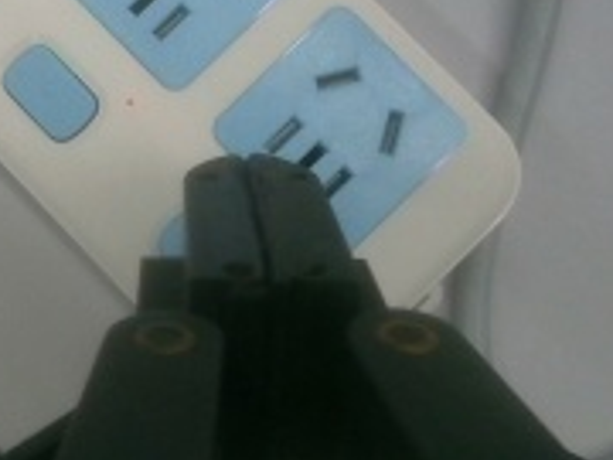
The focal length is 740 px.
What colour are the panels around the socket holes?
Light blue
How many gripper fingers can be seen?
Two gripper fingers can be seen.
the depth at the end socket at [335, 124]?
5.4 in
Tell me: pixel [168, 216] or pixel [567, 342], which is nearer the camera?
pixel [168, 216]
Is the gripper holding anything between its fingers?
No, its fingers are closed together with nothing visible between them.
